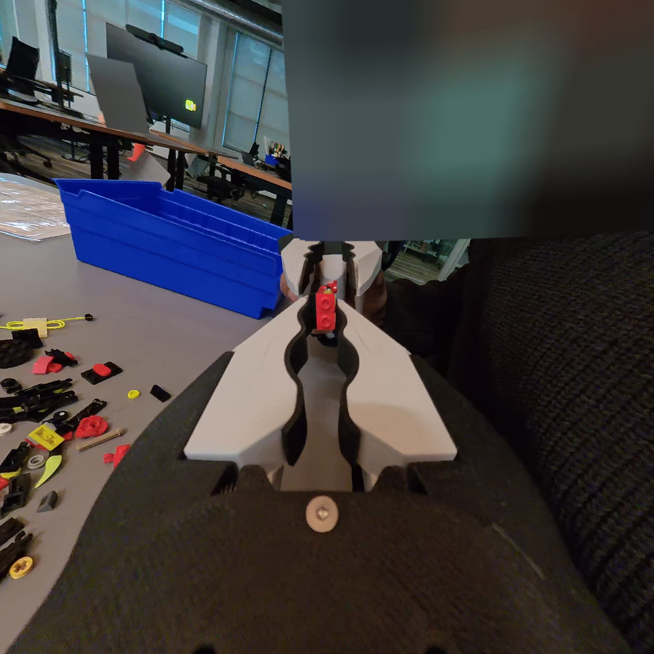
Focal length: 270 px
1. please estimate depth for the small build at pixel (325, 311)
about 4.9 in
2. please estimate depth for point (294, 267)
about 7.0 in
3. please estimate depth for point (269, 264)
about 14.2 in
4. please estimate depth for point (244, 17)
about 183.8 in
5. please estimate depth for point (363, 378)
about 3.3 in
